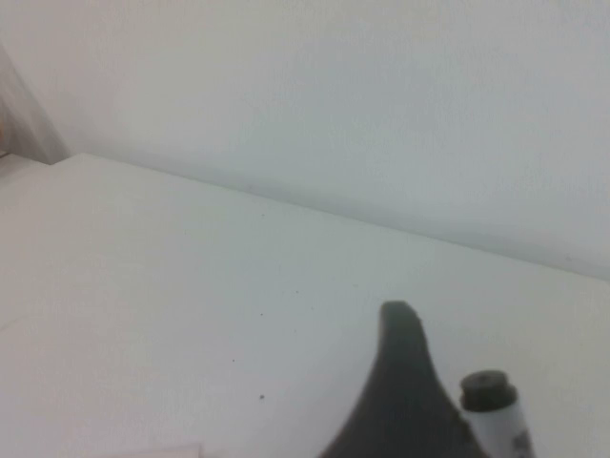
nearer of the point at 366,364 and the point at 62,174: the point at 366,364
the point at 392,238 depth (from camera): 53.5 cm
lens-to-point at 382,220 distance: 56.2 cm
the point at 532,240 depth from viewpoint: 48.6 cm
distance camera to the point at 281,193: 62.3 cm
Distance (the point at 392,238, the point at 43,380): 31.2 cm
